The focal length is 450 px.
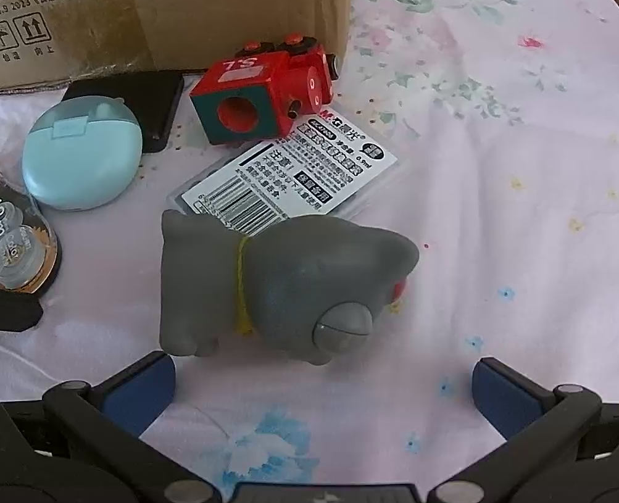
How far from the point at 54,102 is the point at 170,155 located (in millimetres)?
92

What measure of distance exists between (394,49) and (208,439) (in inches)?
8.38

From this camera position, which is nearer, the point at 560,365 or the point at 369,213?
the point at 560,365

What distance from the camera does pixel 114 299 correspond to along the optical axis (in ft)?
0.539

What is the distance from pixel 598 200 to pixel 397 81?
116 millimetres

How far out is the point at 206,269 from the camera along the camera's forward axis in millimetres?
127

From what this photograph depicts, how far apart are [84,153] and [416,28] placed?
197 mm

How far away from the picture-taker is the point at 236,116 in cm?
18.0

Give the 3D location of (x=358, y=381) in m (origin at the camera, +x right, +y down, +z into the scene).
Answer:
(0.016, 0.043, 0.149)

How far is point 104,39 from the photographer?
199mm

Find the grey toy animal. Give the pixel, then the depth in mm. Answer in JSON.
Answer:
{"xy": [279, 287], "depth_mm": 120}

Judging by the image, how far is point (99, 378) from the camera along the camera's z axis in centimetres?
14.9

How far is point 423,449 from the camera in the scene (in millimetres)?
137

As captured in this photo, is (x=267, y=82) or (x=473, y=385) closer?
(x=473, y=385)

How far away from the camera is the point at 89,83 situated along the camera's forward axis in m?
0.216

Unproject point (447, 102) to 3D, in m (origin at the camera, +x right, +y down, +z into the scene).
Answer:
(0.068, -0.075, 0.213)

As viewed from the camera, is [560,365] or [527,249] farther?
[527,249]

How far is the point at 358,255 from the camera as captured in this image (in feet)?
0.382
